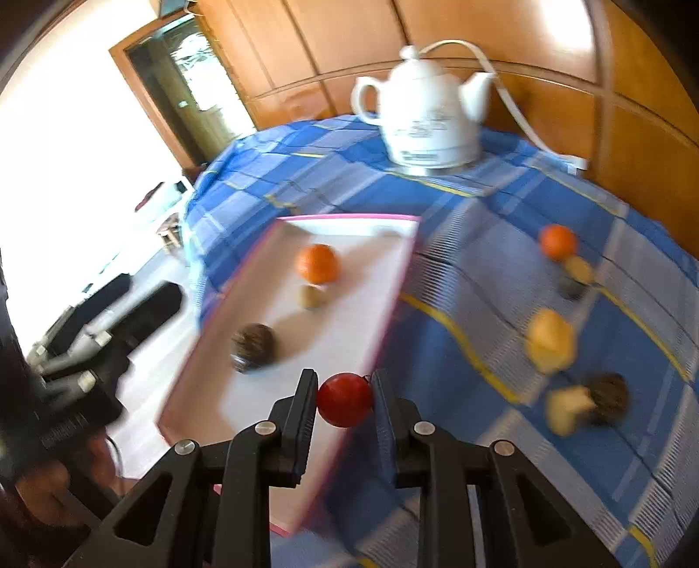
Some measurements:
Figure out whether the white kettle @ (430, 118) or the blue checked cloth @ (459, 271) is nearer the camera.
the blue checked cloth
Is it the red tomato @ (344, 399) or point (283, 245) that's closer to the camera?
the red tomato @ (344, 399)
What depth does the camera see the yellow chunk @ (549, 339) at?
150 millimeters
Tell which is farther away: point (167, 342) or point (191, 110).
point (191, 110)
